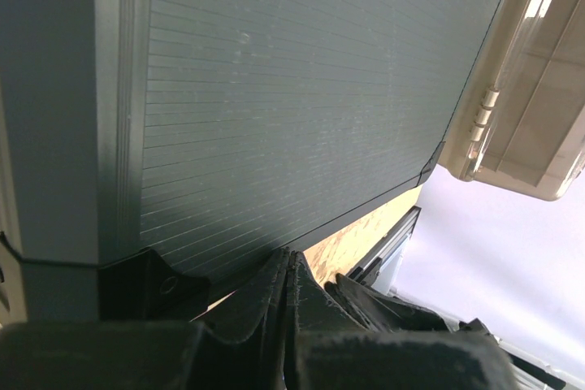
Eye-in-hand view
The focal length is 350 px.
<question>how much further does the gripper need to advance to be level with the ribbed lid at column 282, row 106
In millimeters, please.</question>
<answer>14 mm</answer>
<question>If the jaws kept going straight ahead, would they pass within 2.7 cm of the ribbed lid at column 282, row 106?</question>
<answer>Nope</answer>
